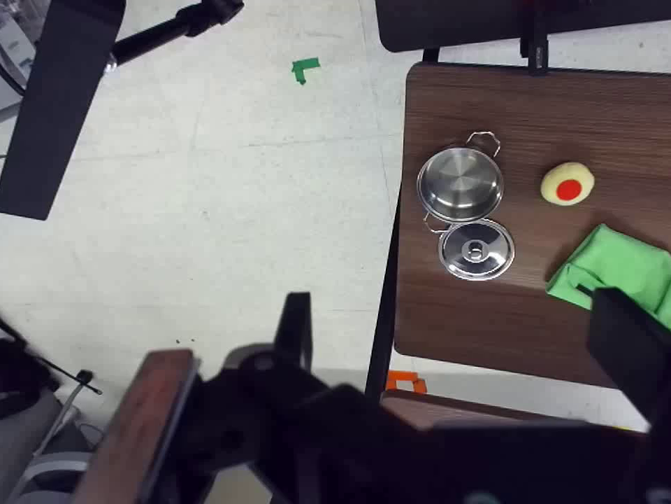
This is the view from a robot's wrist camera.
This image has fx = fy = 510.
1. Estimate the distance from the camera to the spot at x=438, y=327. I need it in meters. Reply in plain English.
Depth: 0.79 metres.
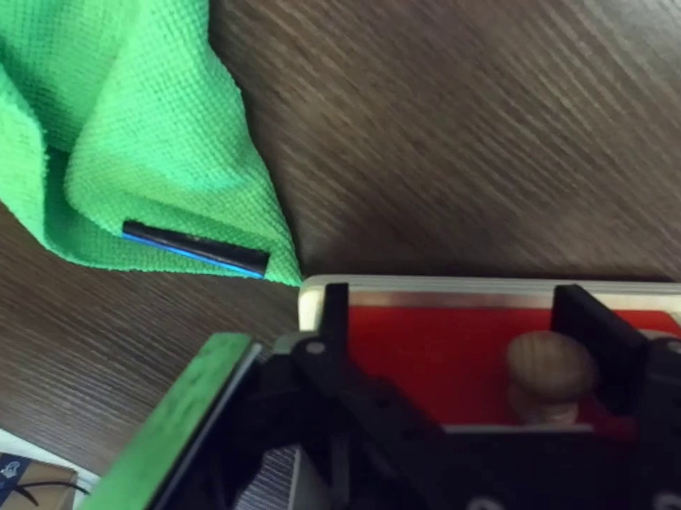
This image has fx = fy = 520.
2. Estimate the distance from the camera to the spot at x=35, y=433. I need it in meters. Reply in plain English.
Depth: 0.25 metres.
